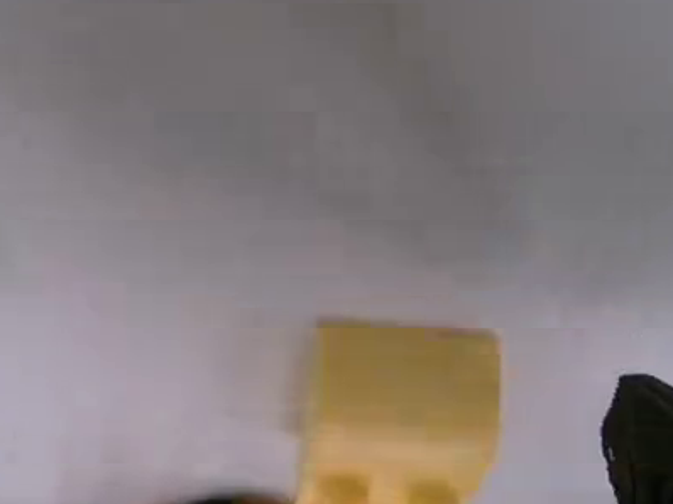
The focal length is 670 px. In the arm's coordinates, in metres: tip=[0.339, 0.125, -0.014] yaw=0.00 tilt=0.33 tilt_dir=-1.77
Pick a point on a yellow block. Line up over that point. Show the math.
Yellow block: at (403, 421)
Going straight down, the gripper lands at: (305, 276)
Error right in the image ≈ 0.018 m
Error up in the image ≈ -0.018 m
Image right, in the arm's axes = (cos(yaw), sin(yaw)) = (cos(0.00), sin(0.00)) = (1.000, 0.000)
Image up, in the arm's axes = (-sin(yaw), cos(yaw)) = (0.000, 1.000)
Move = error right * image right + error up * image up = 0.018 * (1.000, 0.000) + (-0.018) * (0.000, 1.000) = (0.018, -0.018) m
New position = tip + move = (0.339, 0.125) + (0.018, -0.018) = (0.357, 0.107) m
Distance to move = sqrt(0.018^2 + (-0.018)^2) = 0.025 m
Lined up before the move (within 0.02 m)? 0.025 >= 0.02, so no
